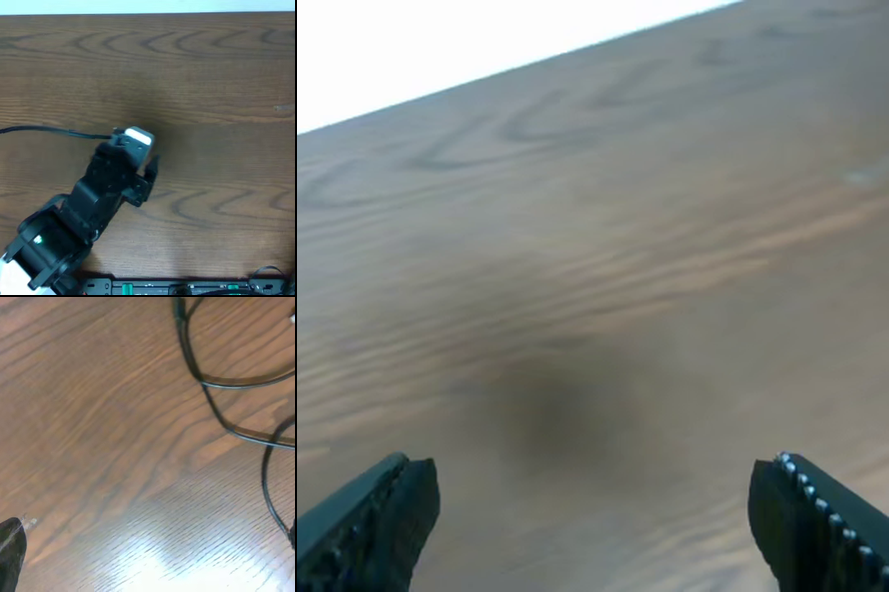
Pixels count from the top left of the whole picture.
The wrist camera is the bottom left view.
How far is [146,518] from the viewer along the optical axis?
0.975 ft

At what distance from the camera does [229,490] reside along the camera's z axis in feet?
0.928

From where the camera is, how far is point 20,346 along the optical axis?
0.974ft

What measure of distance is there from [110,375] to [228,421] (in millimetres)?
135

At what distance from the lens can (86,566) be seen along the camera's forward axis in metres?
0.312

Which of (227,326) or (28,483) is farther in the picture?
(28,483)

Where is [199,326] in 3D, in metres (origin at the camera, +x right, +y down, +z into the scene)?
(0.054, -0.121, 0.271)

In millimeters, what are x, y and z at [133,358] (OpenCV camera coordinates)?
(-15, -92, 283)

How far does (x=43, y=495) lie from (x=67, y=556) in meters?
0.078

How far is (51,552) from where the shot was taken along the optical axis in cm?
31.6

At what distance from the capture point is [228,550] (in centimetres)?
28.9

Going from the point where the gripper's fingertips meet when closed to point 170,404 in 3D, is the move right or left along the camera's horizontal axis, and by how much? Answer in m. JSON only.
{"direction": "right", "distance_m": 0.023}

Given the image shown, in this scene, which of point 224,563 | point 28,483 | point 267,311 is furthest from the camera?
point 28,483

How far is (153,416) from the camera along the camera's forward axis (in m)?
0.286

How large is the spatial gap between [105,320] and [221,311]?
121 mm

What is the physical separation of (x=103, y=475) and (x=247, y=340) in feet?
0.680

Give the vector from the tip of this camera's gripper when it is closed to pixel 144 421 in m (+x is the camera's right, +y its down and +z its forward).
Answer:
(-0.004, -0.060, 0.193)

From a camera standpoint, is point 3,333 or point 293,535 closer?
point 293,535

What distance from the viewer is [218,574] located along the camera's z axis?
29.3 centimetres

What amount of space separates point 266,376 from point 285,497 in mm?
128

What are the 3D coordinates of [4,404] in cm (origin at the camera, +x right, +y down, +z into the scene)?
(-16.4, -4.7, 30.6)

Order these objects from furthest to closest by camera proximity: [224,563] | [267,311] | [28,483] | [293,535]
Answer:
1. [28,483]
2. [224,563]
3. [267,311]
4. [293,535]

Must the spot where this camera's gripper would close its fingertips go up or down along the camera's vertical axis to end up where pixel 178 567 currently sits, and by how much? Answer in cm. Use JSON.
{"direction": "down", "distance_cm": 10.3}

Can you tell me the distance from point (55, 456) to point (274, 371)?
9.91 inches

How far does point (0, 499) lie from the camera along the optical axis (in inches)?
12.51

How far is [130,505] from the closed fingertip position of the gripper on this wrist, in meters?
0.207
